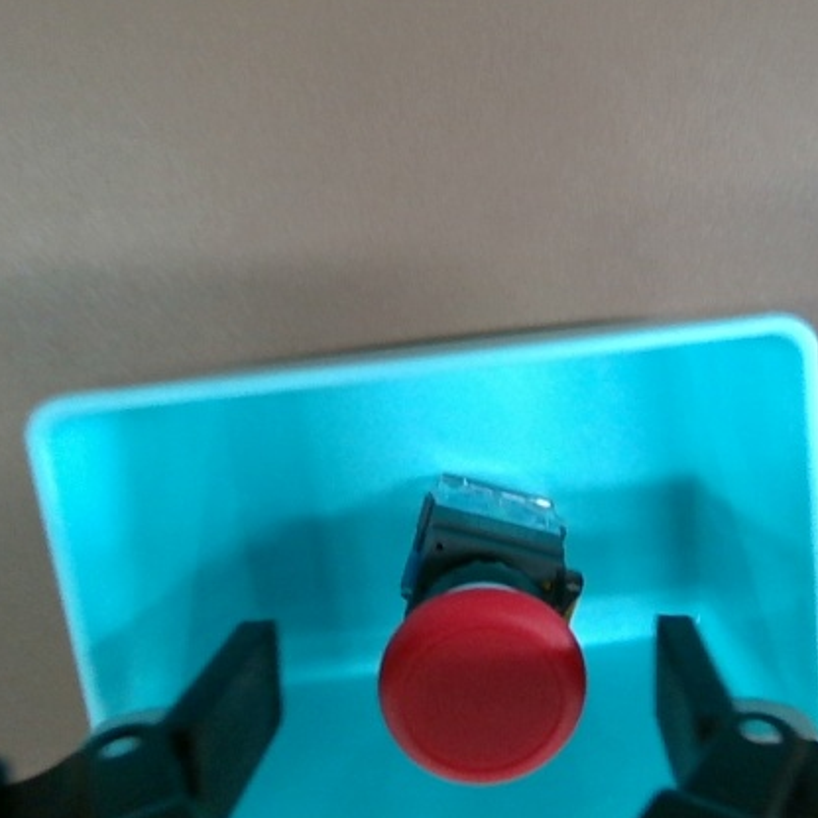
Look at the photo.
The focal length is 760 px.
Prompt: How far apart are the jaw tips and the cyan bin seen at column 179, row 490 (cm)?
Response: 8 cm.

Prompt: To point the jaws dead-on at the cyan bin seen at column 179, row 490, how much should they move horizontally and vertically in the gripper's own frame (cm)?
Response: 7 cm to the left, then 3 cm up.

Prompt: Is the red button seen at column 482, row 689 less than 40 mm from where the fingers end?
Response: Yes.

